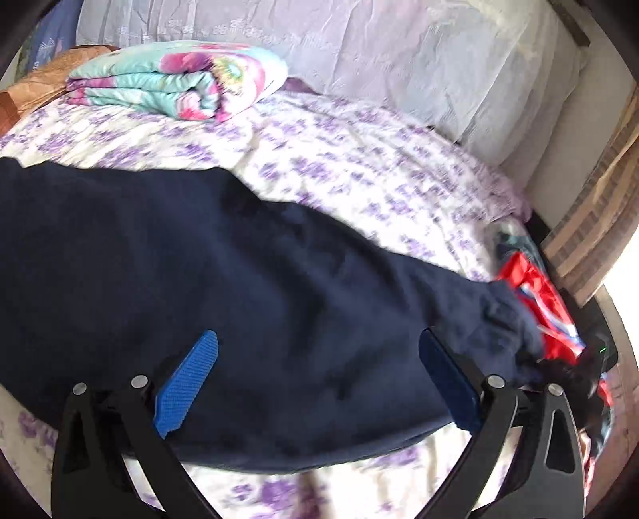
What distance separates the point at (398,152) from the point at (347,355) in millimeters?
590 mm
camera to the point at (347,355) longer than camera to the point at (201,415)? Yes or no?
yes
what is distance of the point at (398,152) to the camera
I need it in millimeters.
584 mm
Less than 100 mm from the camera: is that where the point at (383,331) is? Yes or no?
no
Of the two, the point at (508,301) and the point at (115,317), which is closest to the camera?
the point at (115,317)
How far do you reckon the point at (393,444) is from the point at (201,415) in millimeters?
116 mm
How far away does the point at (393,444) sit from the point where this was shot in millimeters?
120 mm
